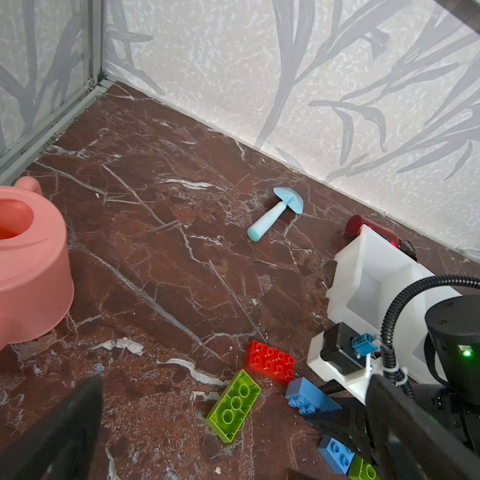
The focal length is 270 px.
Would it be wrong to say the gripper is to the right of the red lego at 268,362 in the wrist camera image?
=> yes
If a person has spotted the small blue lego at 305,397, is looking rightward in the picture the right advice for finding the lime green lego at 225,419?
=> no
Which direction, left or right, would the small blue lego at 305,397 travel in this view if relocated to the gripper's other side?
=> left
